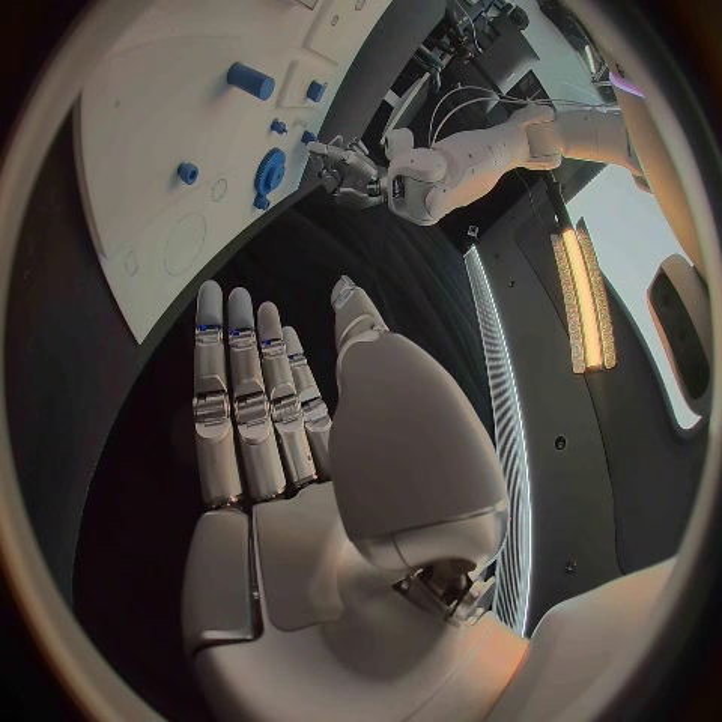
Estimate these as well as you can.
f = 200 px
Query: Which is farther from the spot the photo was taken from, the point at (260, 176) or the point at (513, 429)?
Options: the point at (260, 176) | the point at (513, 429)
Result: the point at (513, 429)
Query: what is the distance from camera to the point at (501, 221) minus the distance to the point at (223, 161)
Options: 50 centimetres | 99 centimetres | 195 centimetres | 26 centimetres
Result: 195 centimetres
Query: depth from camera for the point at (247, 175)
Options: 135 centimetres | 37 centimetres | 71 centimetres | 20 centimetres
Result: 20 centimetres
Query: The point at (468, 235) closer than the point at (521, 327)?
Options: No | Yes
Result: No
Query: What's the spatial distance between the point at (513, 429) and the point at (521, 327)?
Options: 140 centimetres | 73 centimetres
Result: 73 centimetres
